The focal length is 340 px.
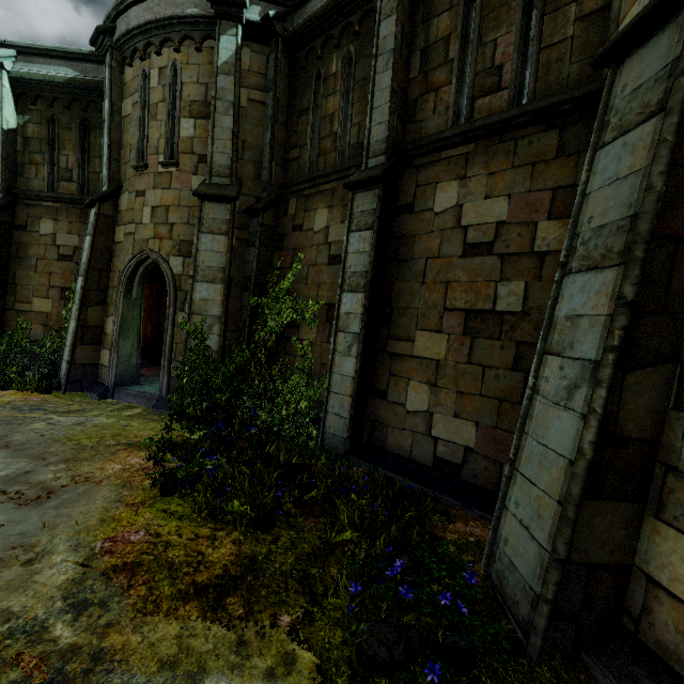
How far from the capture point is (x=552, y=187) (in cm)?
481

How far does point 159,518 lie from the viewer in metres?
4.07

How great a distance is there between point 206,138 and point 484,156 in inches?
272

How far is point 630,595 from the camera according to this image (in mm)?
2842

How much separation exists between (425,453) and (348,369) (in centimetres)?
195

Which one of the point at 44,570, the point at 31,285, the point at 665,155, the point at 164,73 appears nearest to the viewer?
the point at 665,155

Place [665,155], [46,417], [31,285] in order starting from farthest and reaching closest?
[31,285] → [46,417] → [665,155]

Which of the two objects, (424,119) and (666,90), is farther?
(424,119)

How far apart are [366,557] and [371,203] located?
5469 mm

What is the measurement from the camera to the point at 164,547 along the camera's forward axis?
11.8 feet

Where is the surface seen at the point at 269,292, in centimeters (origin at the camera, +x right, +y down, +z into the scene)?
(-188, -130, 893)

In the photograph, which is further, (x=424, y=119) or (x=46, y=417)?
(x=46, y=417)

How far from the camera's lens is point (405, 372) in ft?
19.9

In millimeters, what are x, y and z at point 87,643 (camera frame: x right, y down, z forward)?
(-1891, 2240, 2537)

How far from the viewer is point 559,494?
2.83 meters

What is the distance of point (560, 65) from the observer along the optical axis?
4867 millimetres

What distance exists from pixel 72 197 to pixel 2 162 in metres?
2.08

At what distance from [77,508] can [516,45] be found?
29.1 feet

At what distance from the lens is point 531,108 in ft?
16.2

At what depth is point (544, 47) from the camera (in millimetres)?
5000

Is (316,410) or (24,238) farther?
(24,238)

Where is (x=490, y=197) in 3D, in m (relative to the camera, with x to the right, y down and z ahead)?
(2.33, -2.28, 5.38)

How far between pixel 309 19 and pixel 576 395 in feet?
31.8
